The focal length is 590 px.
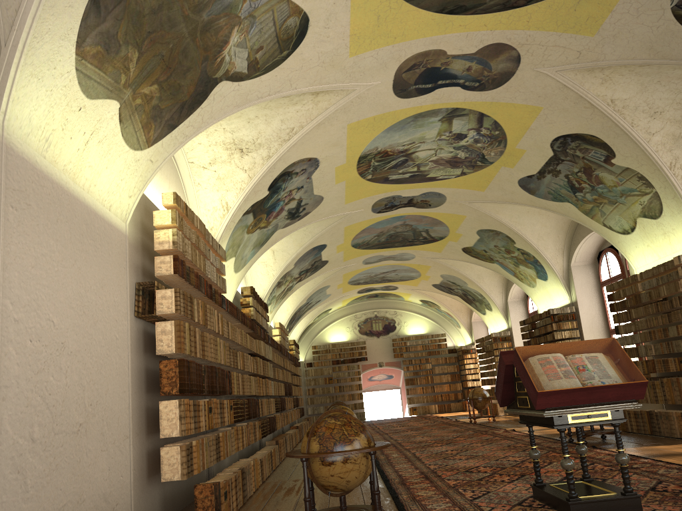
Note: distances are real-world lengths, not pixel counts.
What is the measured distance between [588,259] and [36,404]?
747 inches

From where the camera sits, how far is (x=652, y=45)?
9987 millimetres

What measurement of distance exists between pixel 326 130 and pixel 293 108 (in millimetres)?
1313

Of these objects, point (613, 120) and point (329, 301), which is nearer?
point (613, 120)

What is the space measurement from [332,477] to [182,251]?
4.08 meters

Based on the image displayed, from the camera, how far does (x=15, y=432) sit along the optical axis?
16.1 feet

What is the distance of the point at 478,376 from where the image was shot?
35.1 m

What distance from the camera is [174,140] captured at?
861 cm

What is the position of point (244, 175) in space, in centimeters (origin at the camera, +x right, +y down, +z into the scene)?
(-200, -190, 1230)

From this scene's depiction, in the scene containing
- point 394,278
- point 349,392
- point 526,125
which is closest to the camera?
point 526,125

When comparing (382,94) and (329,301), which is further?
(329,301)

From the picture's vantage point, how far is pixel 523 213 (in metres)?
19.4

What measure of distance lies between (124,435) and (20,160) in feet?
11.9

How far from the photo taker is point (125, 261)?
314 inches

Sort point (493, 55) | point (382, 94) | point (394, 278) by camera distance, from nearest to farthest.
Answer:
1. point (493, 55)
2. point (382, 94)
3. point (394, 278)

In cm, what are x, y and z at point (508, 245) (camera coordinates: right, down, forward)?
(612, -81, 2157)

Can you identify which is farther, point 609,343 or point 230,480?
point 230,480

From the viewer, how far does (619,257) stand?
741 inches

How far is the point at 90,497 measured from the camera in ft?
20.4

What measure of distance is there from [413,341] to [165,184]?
27987 millimetres

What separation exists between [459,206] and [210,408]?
1220 centimetres

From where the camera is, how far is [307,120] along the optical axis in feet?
38.3

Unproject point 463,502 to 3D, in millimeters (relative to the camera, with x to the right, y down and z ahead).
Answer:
(1673, 3198, 8039)
